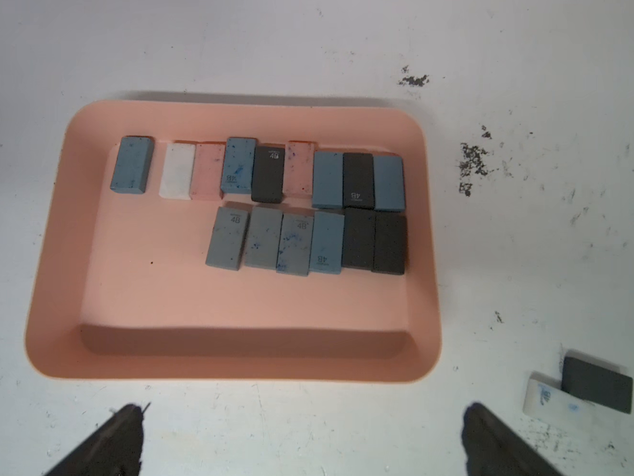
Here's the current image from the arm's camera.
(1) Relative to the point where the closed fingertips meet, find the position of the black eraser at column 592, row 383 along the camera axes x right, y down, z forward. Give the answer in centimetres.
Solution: (21.4, 5.0, 14.4)
